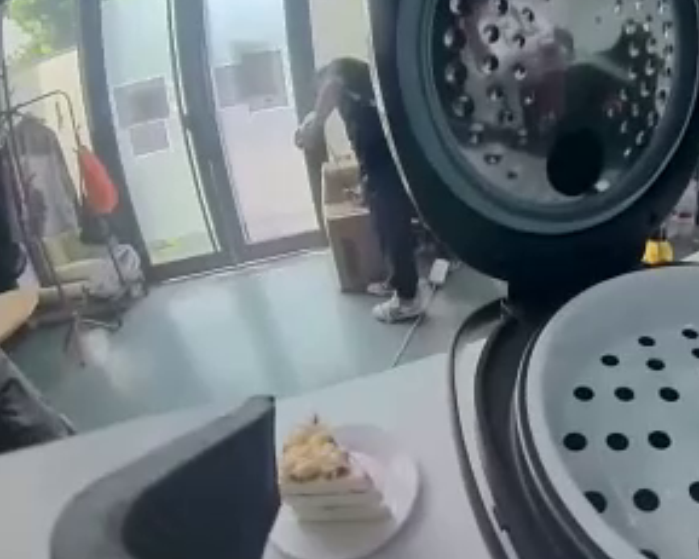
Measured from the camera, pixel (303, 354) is 1958mm away.
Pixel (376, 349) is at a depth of 1833mm.
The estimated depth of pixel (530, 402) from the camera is 143mm.
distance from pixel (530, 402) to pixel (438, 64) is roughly 164mm
